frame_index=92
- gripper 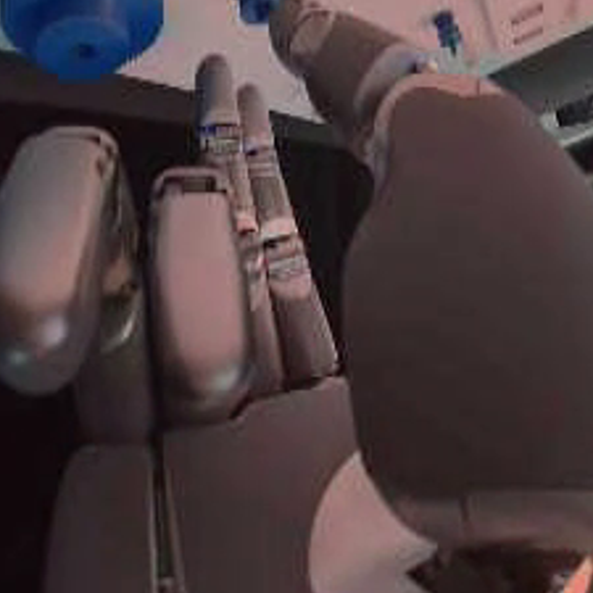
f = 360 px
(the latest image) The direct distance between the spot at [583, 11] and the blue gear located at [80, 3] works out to 31.1 cm.
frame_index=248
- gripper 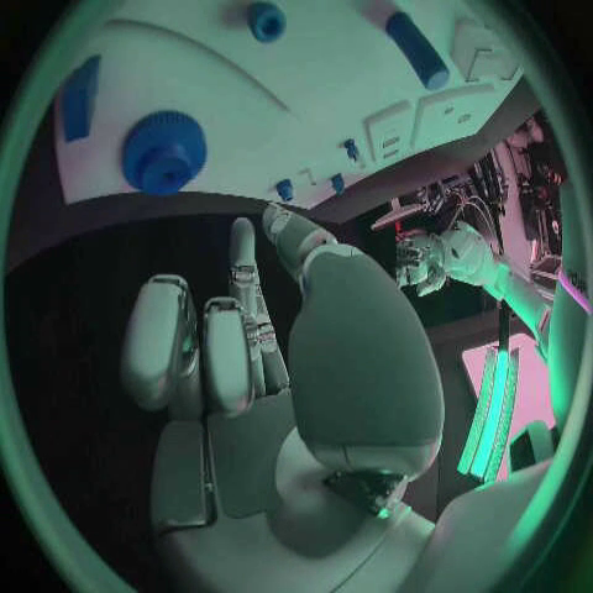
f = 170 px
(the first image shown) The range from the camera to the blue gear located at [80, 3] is 8.4 cm.
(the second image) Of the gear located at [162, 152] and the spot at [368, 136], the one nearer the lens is the gear located at [162, 152].
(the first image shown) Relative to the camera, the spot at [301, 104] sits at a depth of 24.4 cm.
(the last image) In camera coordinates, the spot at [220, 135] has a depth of 9.4 cm.
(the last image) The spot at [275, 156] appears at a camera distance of 14.6 cm.
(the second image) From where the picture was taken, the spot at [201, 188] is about 14.1 cm away.
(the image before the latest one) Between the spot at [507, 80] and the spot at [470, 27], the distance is 16.0 cm.
